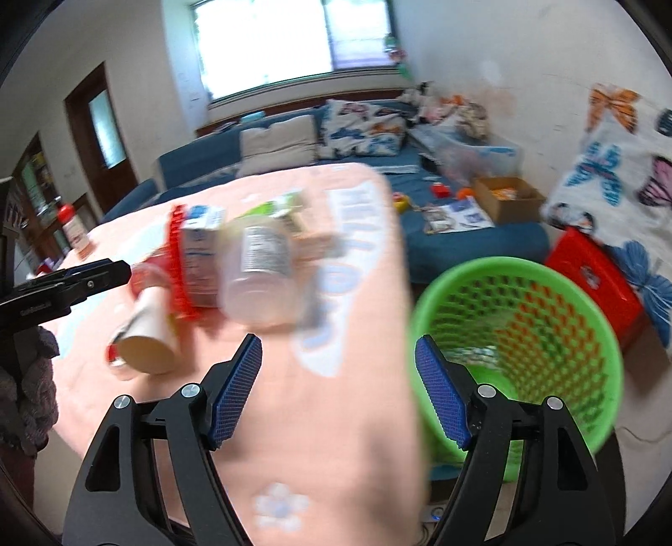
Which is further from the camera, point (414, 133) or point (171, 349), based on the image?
point (414, 133)

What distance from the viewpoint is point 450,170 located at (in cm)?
106.9

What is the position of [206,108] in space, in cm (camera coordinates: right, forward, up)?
(-138.1, 206.6, 171.0)

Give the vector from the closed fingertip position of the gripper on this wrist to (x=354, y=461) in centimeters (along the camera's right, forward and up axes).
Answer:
(1.1, 2.2, -10.2)

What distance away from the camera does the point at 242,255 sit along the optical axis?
233mm

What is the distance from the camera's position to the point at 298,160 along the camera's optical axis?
1669mm

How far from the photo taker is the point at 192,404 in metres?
0.063

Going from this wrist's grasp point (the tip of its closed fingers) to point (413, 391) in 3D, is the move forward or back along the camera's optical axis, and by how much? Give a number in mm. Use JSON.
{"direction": "forward", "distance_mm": 61}

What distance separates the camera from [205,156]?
1.787 metres

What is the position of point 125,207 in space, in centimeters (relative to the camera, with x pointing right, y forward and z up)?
(-163.9, 144.7, 48.7)

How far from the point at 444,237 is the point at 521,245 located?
0.295m

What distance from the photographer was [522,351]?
12.80 inches

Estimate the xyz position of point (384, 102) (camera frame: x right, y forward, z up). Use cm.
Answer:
(35.0, 164.6, 127.7)

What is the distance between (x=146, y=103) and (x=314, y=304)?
8.599ft

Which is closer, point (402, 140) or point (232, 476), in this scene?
point (232, 476)

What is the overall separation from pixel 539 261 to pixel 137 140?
10.204 ft

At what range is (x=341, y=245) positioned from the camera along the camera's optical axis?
35.3 centimetres

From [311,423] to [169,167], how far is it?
2.429m

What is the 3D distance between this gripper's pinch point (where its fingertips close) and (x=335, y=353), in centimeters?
10.8

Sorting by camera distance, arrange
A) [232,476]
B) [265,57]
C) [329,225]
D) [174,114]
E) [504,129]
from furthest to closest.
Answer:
[265,57]
[174,114]
[504,129]
[329,225]
[232,476]

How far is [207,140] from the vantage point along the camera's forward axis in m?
1.711

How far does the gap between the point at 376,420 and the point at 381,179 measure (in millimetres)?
475

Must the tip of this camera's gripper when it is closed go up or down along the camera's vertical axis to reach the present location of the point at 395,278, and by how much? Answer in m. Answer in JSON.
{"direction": "up", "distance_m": 0.028}

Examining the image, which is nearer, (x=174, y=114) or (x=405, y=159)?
(x=405, y=159)

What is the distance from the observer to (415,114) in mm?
1575

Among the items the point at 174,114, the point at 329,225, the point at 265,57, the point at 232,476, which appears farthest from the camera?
the point at 265,57

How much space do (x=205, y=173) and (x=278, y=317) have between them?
6.966 ft
